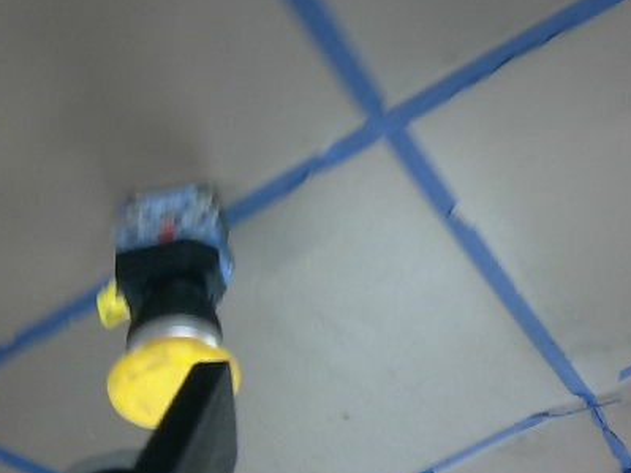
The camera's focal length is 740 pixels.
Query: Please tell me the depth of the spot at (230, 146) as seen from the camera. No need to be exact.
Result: Its depth is about 31 cm.
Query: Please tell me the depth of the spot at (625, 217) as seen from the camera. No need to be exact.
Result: Its depth is about 37 cm.
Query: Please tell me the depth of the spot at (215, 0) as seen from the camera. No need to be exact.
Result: Its depth is about 28 cm.
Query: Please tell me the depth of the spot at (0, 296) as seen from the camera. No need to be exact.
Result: Its depth is about 32 cm.
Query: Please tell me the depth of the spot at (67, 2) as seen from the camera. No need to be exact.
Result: Its depth is about 28 cm.
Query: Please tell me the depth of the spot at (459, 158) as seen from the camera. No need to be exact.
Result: Its depth is about 34 cm.
